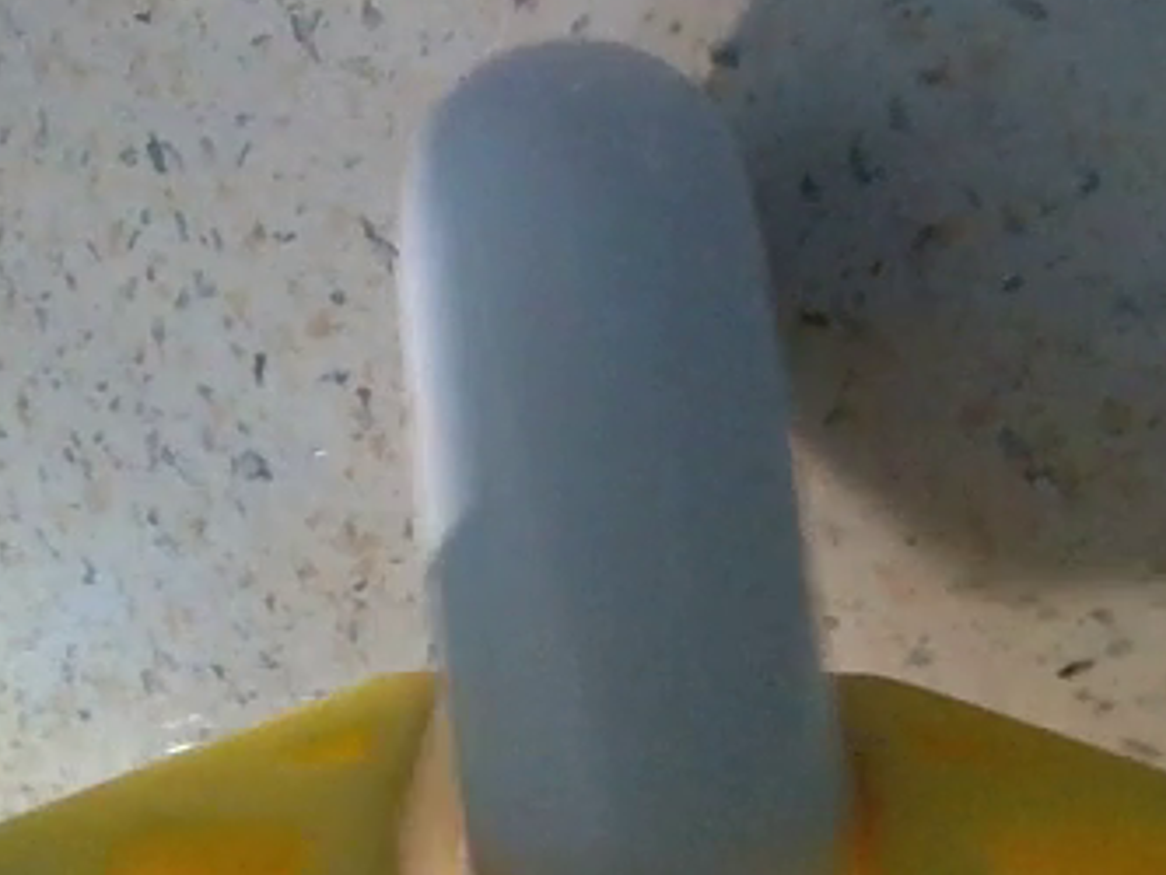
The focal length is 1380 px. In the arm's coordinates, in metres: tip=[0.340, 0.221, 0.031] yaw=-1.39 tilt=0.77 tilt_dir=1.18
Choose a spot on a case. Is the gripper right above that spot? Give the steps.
Case: at (593, 474)
Where the gripper would land: (802, 654)
Offset right in the image ≈ 0.007 m (measured in the arm's xy plane; from this camera angle, the point appears left of the landing spot)
Offset up in the image ≈ 0.022 m
Image right, in the arm's axes = (cos(yaw), sin(yaw)) = (cos(-1.39), sin(-1.39)) = (0.180, -0.984)
Image up, in the arm's axes = (-sin(yaw), cos(yaw)) = (0.984, 0.180)
Move = offset right × image right + offset up × image up = 0.007 × (0.180, -0.984) + 0.022 × (0.984, 0.180) = (0.023, -0.003) m
Goal = tip + move = (0.340, 0.221) + (0.023, -0.003) = (0.363, 0.218) m
Distance to move = √(0.023² + (-0.003)²) = 0.023 m
Lined up (within 0.02 m)? 0.023 ≥ 0.02, so no
